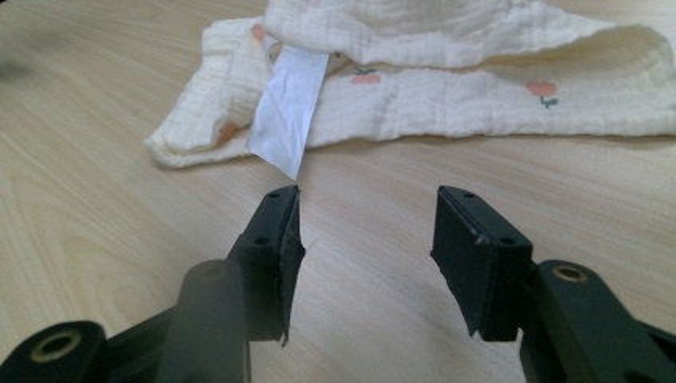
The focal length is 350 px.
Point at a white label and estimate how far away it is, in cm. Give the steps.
Pixel: (289, 112)
Edge pixels: (259, 102), (311, 116)
Size in the image = √((311 − 259)² + (116 − 102)²) = 54 px
True size ≈ 2.8 cm
Depth = focal length × true size / size in the image = 350 × 2.8 / 54 = 18.1 cm
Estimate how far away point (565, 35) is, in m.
0.177
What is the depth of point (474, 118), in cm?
17.9
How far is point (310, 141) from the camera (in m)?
0.188
